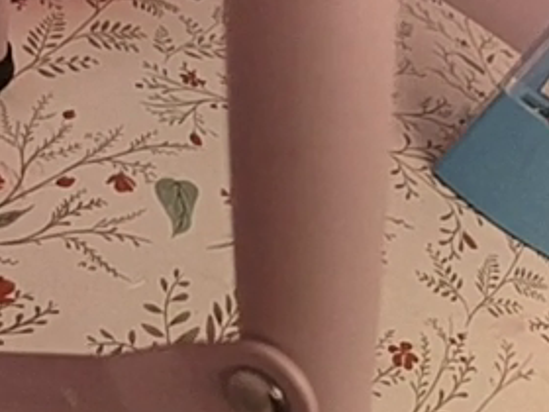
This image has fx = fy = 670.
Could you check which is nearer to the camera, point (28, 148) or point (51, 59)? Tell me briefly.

Point (28, 148), it seems.

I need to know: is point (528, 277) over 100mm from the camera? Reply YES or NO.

YES

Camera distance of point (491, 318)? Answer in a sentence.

I'd say 307mm.

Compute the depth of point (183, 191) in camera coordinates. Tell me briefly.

Estimated at 289mm.

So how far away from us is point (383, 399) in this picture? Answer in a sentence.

It's 248mm away.

